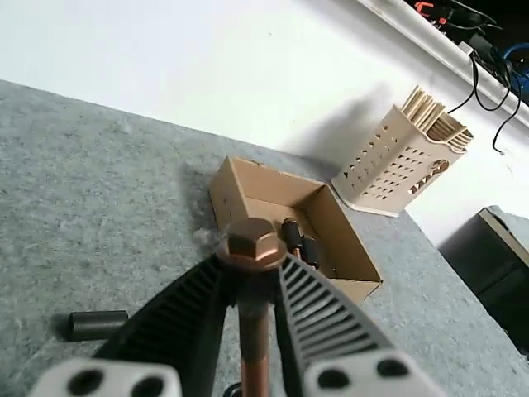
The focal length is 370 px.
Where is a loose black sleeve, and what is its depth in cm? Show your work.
Location: (98, 325)
Edge pixels: (98, 311), (99, 339)
Apparent size = sqrt((99 - 98)**2 + (339 - 311)**2) = 28 px
Real size ~ 1.7 cm
Distance = focal length * real size / apparent size = 370 * 1.7 / 28 = 22.5 cm
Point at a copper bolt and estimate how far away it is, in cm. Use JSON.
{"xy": [250, 247], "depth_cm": 11.3}
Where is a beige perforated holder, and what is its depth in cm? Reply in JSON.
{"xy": [405, 158], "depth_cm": 54.0}
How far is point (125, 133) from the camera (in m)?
0.42
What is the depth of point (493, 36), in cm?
57.5
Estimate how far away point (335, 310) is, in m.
0.09
